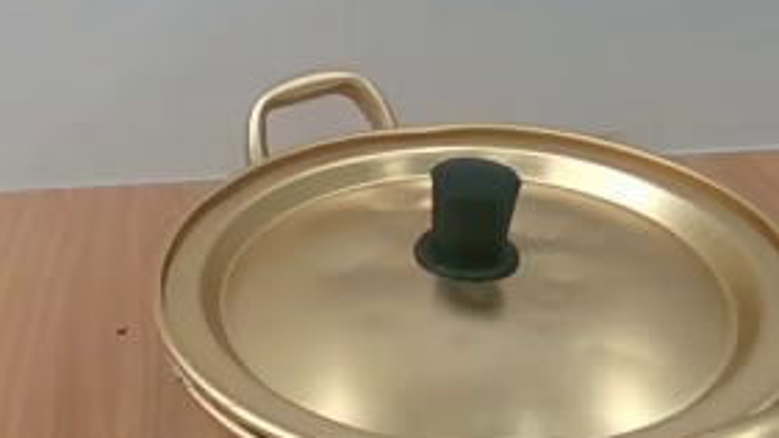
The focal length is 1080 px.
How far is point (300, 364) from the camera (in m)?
0.265
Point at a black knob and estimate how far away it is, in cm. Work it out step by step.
Position in the image: (469, 220)
Endpoints: (464, 284), (469, 159)
Size in the image = sqrt((469 - 464)^2 + (284 - 159)^2) = 125 px
True size ≈ 3.3 cm
Depth = focal length * true size / size in the image = 1080 * 3.3 / 125 = 28.5 cm
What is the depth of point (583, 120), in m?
0.494
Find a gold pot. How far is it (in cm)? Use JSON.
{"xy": [500, 403], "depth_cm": 24.4}
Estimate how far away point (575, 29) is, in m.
0.472
